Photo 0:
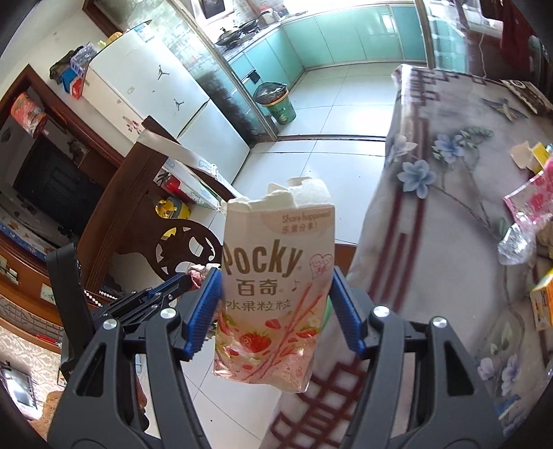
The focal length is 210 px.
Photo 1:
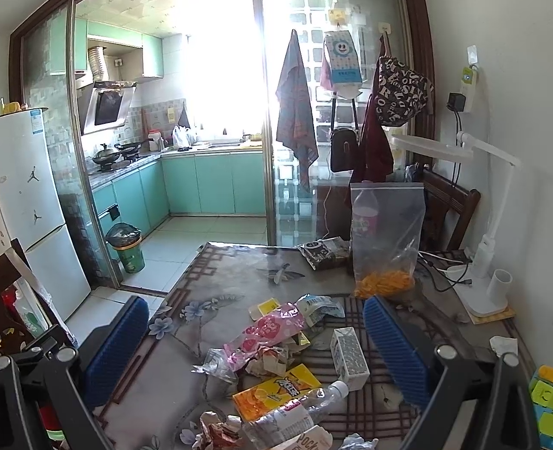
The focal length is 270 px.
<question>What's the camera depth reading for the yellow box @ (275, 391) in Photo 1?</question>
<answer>about 35.1 centimeters</answer>
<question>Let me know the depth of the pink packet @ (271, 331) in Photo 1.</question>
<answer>about 44.1 centimeters</answer>
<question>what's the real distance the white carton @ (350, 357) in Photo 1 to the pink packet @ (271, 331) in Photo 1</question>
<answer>about 14.8 centimeters</answer>
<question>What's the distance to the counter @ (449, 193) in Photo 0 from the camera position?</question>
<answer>about 21.2 centimeters</answer>
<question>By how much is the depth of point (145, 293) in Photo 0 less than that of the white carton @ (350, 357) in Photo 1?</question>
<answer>19.1 centimeters</answer>
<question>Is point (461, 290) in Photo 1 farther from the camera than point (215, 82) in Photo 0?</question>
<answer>no</answer>
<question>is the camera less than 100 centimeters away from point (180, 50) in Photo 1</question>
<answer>no</answer>
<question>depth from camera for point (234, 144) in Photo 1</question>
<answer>about 280.4 centimeters</answer>
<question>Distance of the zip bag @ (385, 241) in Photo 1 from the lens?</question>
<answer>about 56.9 centimeters</answer>
